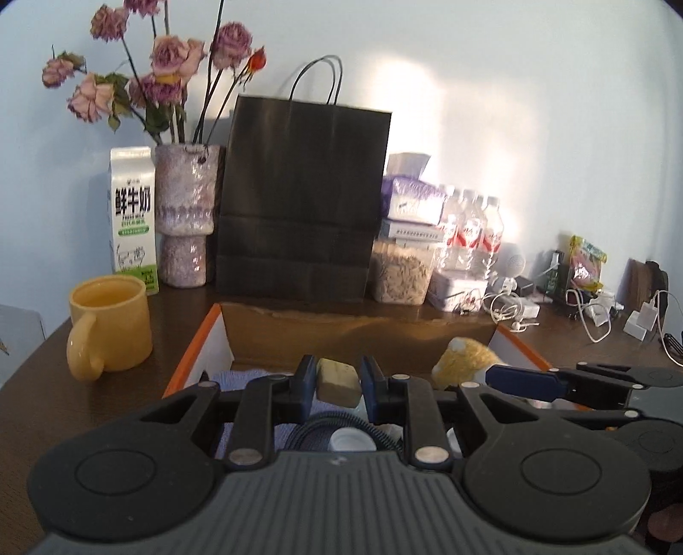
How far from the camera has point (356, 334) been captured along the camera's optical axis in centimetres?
33.3

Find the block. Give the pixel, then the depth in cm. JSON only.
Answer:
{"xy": [337, 382], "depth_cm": 12.8}

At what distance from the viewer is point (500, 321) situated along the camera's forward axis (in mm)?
541

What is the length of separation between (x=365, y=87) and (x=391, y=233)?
304 mm

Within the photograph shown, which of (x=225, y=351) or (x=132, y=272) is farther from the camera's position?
(x=132, y=272)

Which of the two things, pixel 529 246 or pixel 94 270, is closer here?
pixel 94 270

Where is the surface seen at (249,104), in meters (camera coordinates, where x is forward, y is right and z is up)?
(0.427, -0.141, 0.282)

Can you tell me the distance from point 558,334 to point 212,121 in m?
0.768

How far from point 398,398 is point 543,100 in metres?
0.858

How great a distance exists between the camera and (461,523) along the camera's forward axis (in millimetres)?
39

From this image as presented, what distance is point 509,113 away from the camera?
585 mm

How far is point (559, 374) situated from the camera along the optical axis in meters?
0.152

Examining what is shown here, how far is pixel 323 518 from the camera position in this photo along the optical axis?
0.043m

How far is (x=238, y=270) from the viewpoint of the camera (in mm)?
501

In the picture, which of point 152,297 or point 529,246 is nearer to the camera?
point 152,297

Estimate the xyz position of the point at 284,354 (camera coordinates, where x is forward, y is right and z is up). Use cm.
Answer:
(33.1, -5.8, -7.4)

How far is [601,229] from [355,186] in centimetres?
84.0

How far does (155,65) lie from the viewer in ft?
0.934
